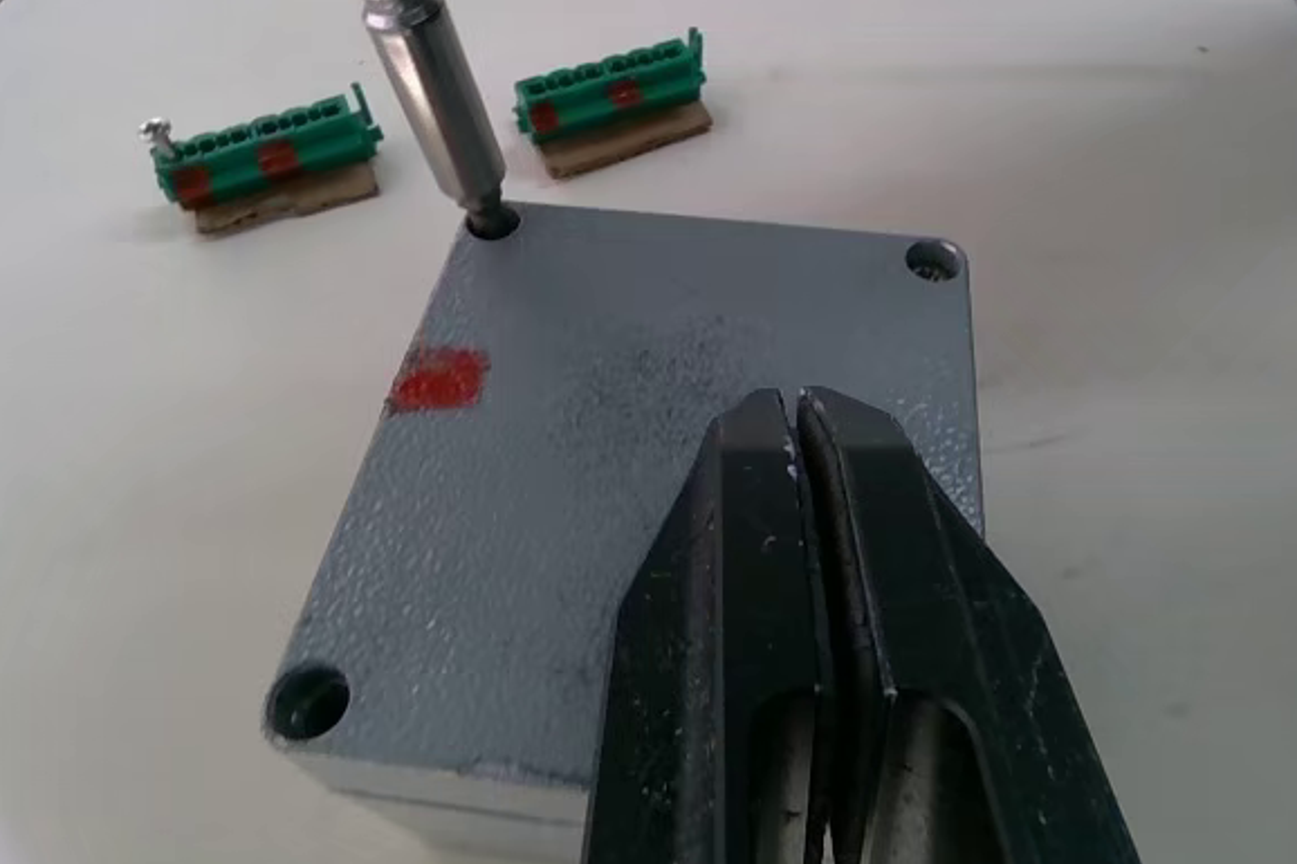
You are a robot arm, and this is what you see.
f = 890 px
Q: Looking at this photo, what's the depth of the small green terminal block seen at (649, 79)? I need it in inches.
A: 8.2
Q: Let me know the length of the small green terminal block seen at (649, 79). I need it in inches.
A: 1.8
Q: How wide is the small green terminal block seen at (649, 79), for grasping purposes? I need it in inches.
A: 0.6
